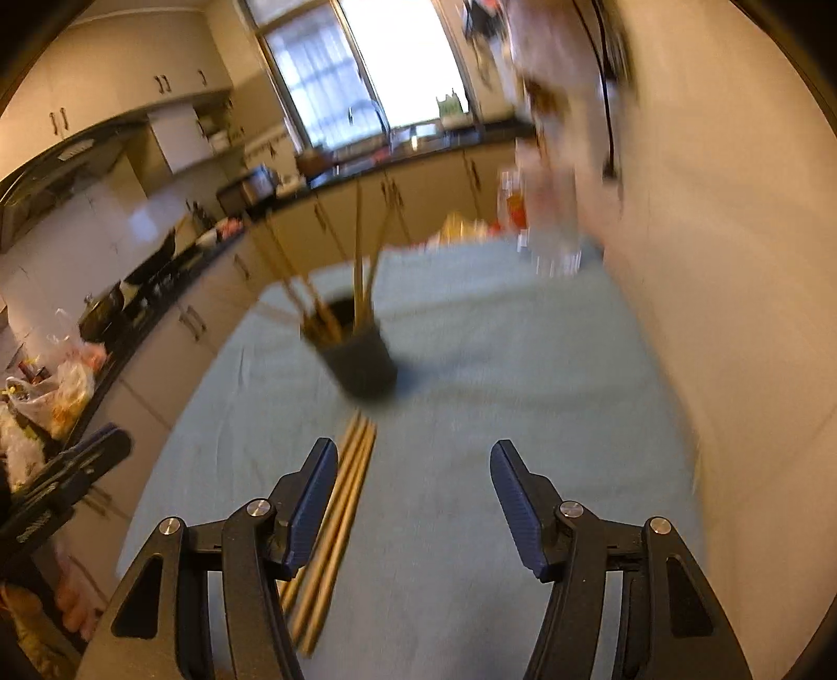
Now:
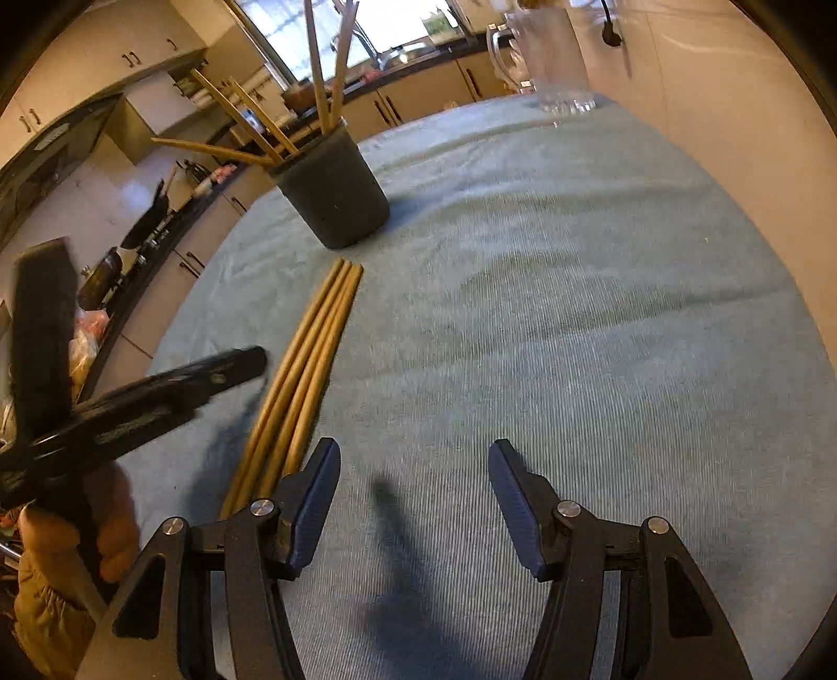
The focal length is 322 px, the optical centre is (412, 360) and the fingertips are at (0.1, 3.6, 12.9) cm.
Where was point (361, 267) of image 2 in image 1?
[374, 428]
